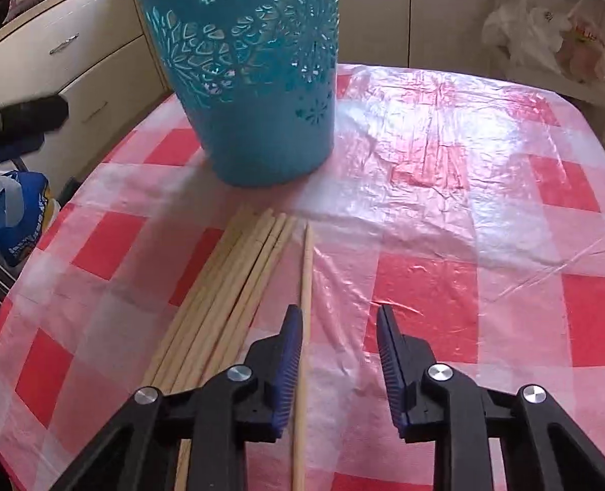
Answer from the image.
Distance of point x=501, y=46 from the lens?
A. 0.538 m
B. 0.779 m
A

Estimate the camera's range to the checked tablecloth located at x=465, y=295.
A. 0.234 m
B. 0.141 m
B

Depth to the blue perforated bin located at x=257, y=67, please.
A. 0.139 m
B. 0.265 m
A

